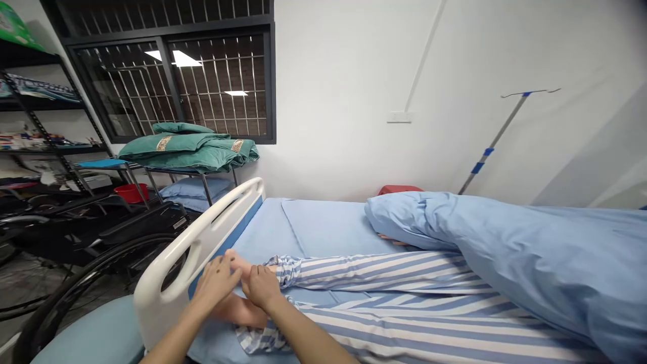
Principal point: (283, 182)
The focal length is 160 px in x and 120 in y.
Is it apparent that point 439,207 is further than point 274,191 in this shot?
No

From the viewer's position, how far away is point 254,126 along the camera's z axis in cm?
155.8

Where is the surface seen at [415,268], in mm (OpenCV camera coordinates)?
(418, 362, 495)

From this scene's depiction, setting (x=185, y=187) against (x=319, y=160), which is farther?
(x=185, y=187)

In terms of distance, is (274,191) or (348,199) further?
(274,191)

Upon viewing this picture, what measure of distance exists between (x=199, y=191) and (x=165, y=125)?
2.273 ft

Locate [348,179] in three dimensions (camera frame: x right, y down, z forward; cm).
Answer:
(53.5, -2.4, 127.9)

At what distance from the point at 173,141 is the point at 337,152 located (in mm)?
1190

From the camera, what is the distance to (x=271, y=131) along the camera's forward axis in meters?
1.350

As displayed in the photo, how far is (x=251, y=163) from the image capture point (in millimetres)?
1591

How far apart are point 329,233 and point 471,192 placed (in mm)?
1687

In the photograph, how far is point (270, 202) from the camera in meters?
1.093

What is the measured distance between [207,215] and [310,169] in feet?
3.102

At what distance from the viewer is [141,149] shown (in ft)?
3.692

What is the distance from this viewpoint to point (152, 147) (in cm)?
111.1

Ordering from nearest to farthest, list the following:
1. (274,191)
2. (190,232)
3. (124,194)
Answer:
(190,232) → (274,191) → (124,194)

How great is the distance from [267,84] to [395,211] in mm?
1386

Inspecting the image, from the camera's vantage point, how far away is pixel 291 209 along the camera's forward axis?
100.2 centimetres

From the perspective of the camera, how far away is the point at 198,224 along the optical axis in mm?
467

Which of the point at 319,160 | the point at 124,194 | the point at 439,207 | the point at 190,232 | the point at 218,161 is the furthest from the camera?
the point at 124,194

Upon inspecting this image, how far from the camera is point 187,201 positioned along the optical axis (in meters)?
1.468

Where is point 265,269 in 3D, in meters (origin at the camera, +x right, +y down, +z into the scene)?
(-0.054, 0.343, 0.462)

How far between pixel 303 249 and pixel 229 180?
125.2cm
